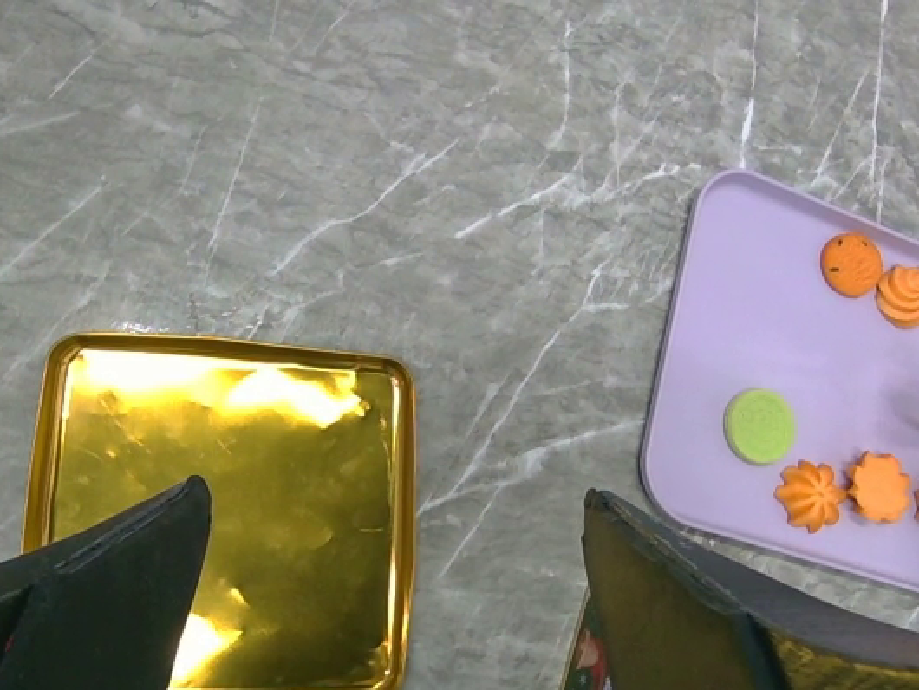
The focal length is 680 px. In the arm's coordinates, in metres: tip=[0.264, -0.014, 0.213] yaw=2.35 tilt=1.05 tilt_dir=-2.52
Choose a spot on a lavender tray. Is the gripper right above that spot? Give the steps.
Lavender tray: pixel (756, 316)
Spot straight below the gripper: (308, 510)
Error right in the picture ~ 0.267 m
Error up in the picture ~ 0.123 m
Picture right, in the arm's axes = (cos(yaw), sin(yaw)) = (cos(2.35), sin(2.35)) = (-0.703, 0.711)
Picture up, in the arm's axes = (-sin(yaw), cos(yaw)) = (-0.711, -0.703)
Move = error right * picture right + error up * picture up = 0.267 * (-0.703, 0.711) + 0.123 * (-0.711, -0.703) = (-0.275, 0.103) m
Target = tip + move = (0.264, -0.014) + (-0.275, 0.103) = (-0.011, 0.089) m
Length of the move = sqrt((-0.275)**2 + 0.103**2) = 0.294 m
Lined up (within 0.02 m)? 0.294 >= 0.02, so no
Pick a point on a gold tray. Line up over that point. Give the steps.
Gold tray: pixel (297, 434)
Spot straight below the gripper: (308, 510)
Error right in the picture ~ -0.007 m
Error up in the picture ~ 0.038 m
Picture right, in the arm's axes = (cos(yaw), sin(yaw)) = (cos(2.35), sin(2.35)) = (-0.703, 0.711)
Picture up, in the arm's axes = (-sin(yaw), cos(yaw)) = (-0.711, -0.703)
Move = error right * picture right + error up * picture up = -0.007 * (-0.703, 0.711) + 0.038 * (-0.711, -0.703) = (-0.022, -0.032) m
Target = tip + move = (0.264, -0.014) + (-0.022, -0.032) = (0.242, -0.046) m
Length of the move = sqrt((-0.022)**2 + (-0.032)**2) = 0.039 m
Lined up before moving (within 0.02 m)? 0.039 >= 0.02, so no
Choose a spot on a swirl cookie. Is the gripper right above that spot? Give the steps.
Swirl cookie: pixel (905, 293)
Spot straight below the gripper: (308, 510)
Error right in the picture ~ 0.369 m
Error up in the picture ~ 0.142 m
Picture right, in the arm's axes = (cos(yaw), sin(yaw)) = (cos(2.35), sin(2.35)) = (-0.703, 0.711)
Picture up, in the arm's axes = (-sin(yaw), cos(yaw)) = (-0.711, -0.703)
Move = error right * picture right + error up * picture up = 0.369 * (-0.703, 0.711) + 0.142 * (-0.711, -0.703) = (-0.360, 0.163) m
Target = tip + move = (0.264, -0.014) + (-0.360, 0.163) = (-0.096, 0.149) m
Length of the move = sqrt((-0.360)**2 + 0.163**2) = 0.395 m
Lined up (within 0.02 m)? 0.395 >= 0.02, so no
